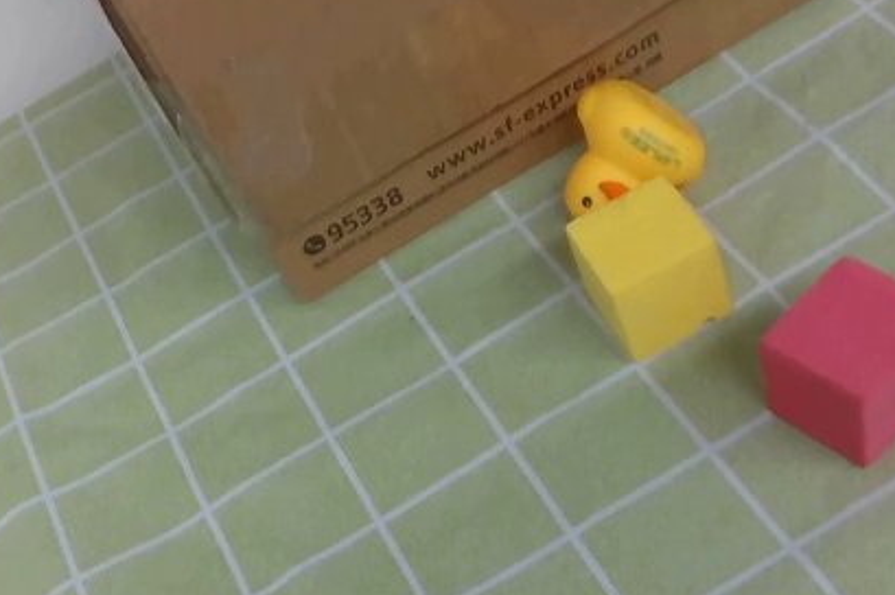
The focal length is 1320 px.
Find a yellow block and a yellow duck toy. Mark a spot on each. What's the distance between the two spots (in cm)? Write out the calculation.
Yellow block: at (646, 252), depth ≈ 41.6 cm
Yellow duck toy: at (642, 138), depth ≈ 44.1 cm
Difference across the image ≈ 4.1 cm
Depth difference = 44.1 − 41.6 = 2.5 cm
Total distance = √(difference across the image² + depth difference²) = √(4.1² + 2.5²) = 4.8 cm
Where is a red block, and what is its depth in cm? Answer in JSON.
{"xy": [861, 355], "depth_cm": 37.3}
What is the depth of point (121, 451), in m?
0.487
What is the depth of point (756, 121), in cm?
48.2
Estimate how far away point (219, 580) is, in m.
0.442
